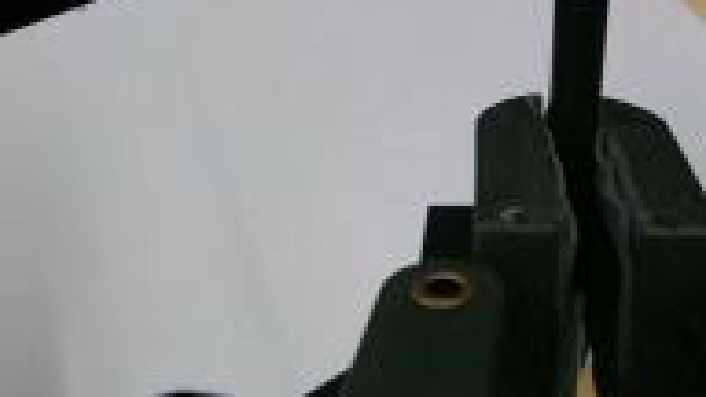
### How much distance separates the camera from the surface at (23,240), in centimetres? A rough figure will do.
Around 34 centimetres.

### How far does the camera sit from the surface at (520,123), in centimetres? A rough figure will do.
Around 10 centimetres.

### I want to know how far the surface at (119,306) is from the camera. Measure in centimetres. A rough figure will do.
Around 31 centimetres.

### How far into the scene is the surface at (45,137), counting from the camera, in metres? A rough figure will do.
Around 0.37 metres.

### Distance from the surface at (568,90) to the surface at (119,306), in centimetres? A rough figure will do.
Around 25 centimetres.

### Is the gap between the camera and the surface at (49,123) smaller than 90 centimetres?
Yep.

